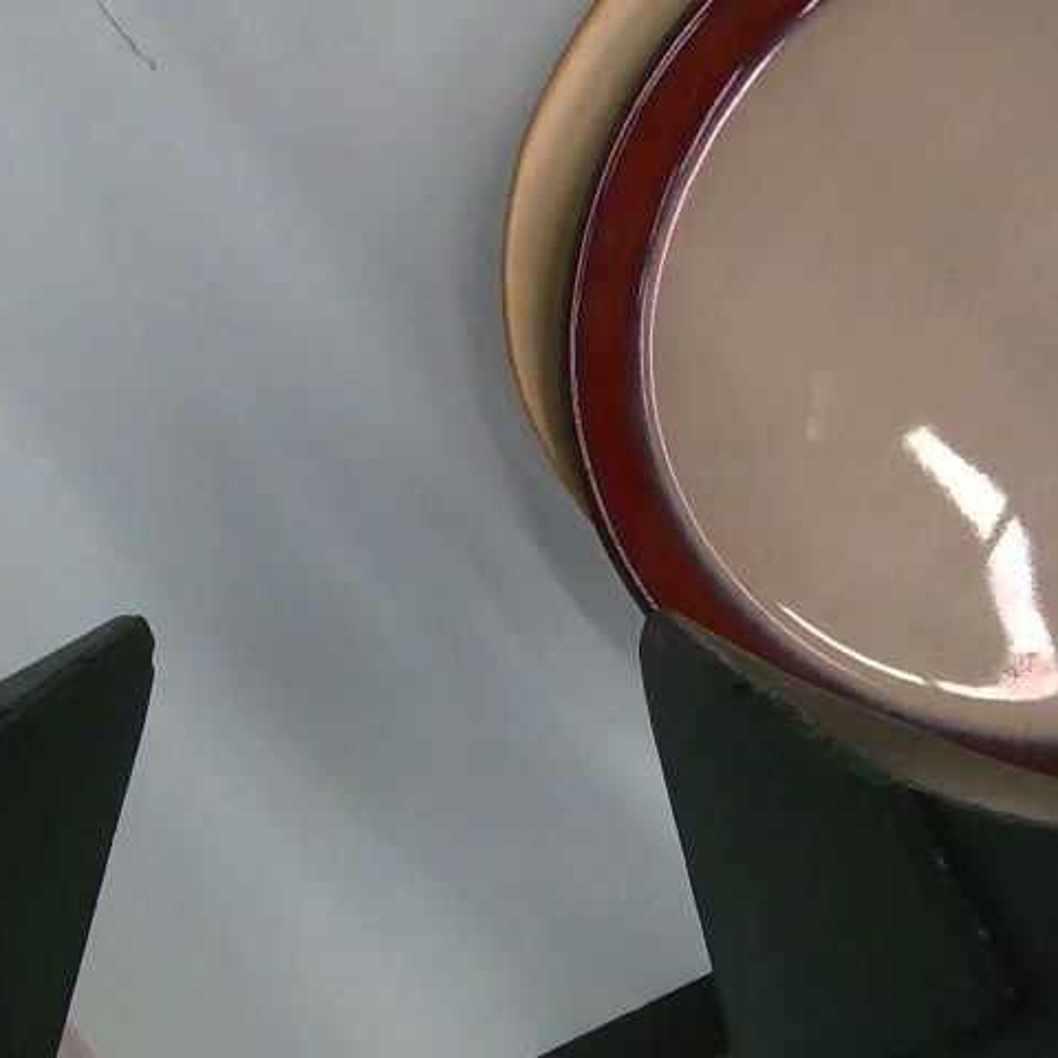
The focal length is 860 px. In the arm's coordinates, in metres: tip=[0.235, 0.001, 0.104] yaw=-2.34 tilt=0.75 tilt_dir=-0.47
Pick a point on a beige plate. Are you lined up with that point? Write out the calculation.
Beige plate: at (609, 54)
Going straight down, the gripper lands at: (486, 543)
Offset right in the picture ≈ 0.031 m
Offset up in the picture ≈ 0.115 m
Picture right, in the arm's axes = (cos(yaw), sin(yaw)) = (cos(-2.34), sin(-2.34)) = (-0.696, -0.718)
Picture up, in the arm's axes = (-sin(yaw), cos(yaw)) = (0.718, -0.696)
Move = offset right · picture right + offset up · picture up = 0.031 · (-0.696, -0.718) + 0.115 · (0.718, -0.696) = (0.061, -0.102) m
Target = tip + move = (0.235, 0.001) + (0.061, -0.102) = (0.296, -0.101) m
Distance to move = √(0.061² + (-0.102)²) = 0.119 m
Lined up (within 0.02 m)? 0.119 ≥ 0.02, so no
